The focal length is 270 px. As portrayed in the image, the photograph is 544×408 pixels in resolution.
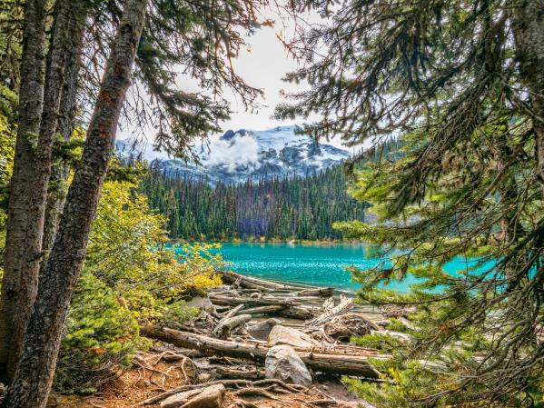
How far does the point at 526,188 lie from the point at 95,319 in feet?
16.7

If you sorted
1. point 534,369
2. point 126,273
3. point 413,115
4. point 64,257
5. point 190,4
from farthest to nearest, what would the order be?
point 126,273 → point 190,4 → point 413,115 → point 64,257 → point 534,369

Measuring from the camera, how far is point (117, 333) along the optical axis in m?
4.14

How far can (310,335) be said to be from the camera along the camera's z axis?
9116 mm

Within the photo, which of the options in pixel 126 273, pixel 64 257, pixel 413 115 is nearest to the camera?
pixel 64 257

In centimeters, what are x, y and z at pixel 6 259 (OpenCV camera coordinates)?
(-321, 67, 337)

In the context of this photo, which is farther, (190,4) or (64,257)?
(190,4)

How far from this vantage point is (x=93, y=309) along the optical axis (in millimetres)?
4067

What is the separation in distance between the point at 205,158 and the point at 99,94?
11.1 feet

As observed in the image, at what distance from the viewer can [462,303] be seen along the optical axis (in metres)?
2.39

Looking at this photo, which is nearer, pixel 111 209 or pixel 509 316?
pixel 509 316

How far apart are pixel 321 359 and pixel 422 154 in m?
5.14

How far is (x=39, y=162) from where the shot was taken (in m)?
3.45

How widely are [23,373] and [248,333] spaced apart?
7697 millimetres

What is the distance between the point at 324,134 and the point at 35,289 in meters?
4.26

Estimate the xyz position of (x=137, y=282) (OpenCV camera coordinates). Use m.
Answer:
(-3.20, 1.86, 6.59)

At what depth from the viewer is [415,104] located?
3123 millimetres

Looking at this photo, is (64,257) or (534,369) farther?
(64,257)

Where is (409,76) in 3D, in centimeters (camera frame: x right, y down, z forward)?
(170, -157, 338)

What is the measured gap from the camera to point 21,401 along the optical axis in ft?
8.43

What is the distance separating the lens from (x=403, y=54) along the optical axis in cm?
331

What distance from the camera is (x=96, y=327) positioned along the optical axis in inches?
147

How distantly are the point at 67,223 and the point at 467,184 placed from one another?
13.1ft
